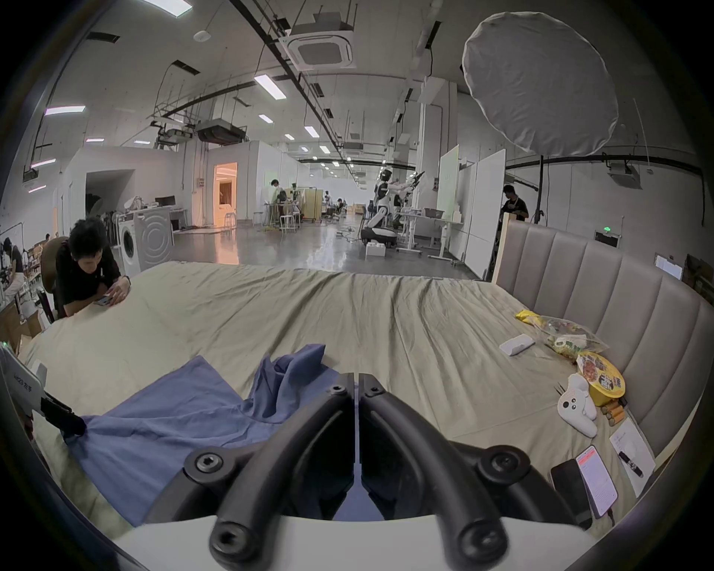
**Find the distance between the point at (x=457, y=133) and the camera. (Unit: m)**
About 4.544 m.

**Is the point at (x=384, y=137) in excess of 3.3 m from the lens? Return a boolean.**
True

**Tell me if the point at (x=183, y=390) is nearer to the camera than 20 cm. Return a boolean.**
False

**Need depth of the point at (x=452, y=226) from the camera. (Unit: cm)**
About 389.7 cm.

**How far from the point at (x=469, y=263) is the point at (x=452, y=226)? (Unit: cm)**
About 124.5 cm.

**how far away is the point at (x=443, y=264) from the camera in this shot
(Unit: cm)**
About 339.9 cm.

